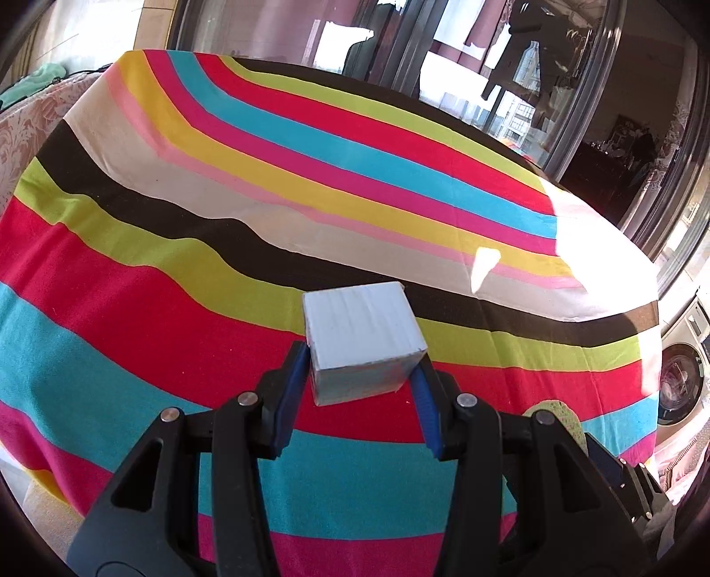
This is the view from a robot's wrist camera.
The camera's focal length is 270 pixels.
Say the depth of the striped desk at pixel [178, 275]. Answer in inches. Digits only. 5.9
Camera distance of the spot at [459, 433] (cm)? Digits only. 6.7
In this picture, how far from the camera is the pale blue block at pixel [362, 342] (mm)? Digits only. 90
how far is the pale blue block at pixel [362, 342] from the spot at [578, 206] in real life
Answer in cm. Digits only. 63.2
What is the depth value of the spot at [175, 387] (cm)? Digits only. 12.3
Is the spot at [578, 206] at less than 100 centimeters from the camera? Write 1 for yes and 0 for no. 1
